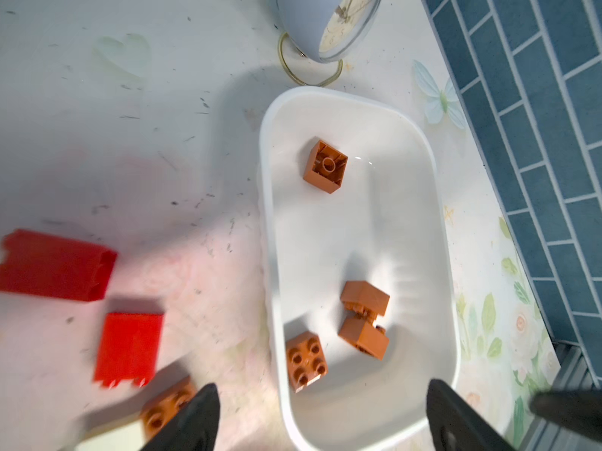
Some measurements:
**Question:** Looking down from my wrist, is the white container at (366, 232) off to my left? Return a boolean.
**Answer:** false

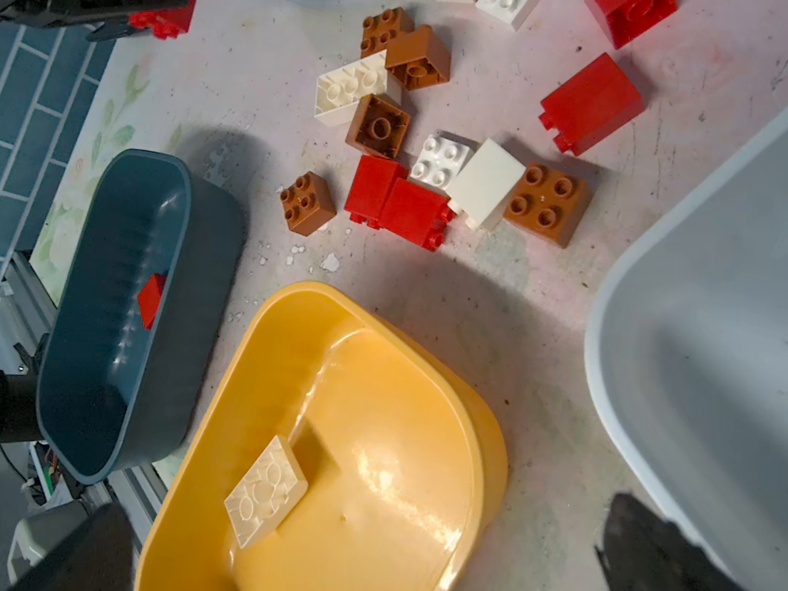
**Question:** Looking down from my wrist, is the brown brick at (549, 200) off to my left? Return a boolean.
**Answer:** false

